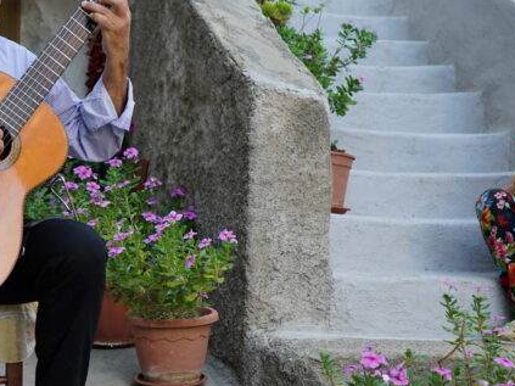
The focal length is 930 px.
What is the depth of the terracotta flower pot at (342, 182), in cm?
392.0
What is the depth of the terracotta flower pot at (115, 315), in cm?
376.2
